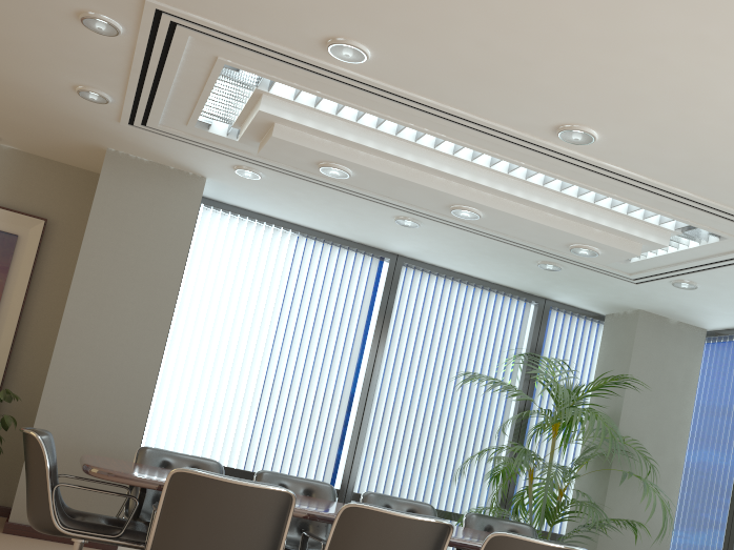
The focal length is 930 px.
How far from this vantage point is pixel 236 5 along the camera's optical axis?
180 inches

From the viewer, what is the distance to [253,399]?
831cm

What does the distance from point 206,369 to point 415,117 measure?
3.73 metres

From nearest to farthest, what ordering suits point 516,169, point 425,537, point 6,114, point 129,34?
point 425,537
point 129,34
point 516,169
point 6,114

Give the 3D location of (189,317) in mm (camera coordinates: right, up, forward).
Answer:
(-1558, -377, 8236)

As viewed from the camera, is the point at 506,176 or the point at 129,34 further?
the point at 506,176

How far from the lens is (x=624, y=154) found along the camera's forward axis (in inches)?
206

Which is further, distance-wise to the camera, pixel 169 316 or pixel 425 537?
pixel 169 316

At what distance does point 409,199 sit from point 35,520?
3.08m

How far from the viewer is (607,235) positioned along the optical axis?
20.9 feet

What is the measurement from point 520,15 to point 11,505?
237 inches

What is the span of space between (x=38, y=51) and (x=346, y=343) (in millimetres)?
3919

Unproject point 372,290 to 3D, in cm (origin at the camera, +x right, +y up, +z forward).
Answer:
(6, -15, 884)

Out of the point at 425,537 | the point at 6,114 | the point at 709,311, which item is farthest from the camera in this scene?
the point at 709,311

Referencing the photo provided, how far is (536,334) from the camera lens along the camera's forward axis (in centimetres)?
915

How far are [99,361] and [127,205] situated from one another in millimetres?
1244

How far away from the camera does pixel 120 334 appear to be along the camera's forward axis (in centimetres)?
730

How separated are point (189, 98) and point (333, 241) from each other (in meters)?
2.91

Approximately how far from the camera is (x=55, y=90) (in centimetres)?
640

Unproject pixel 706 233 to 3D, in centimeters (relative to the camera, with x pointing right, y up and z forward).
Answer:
(236, 28, 640)

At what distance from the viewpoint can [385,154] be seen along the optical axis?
19.1 feet

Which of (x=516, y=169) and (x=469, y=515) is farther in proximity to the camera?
(x=469, y=515)

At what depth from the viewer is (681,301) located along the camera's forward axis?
8.15m
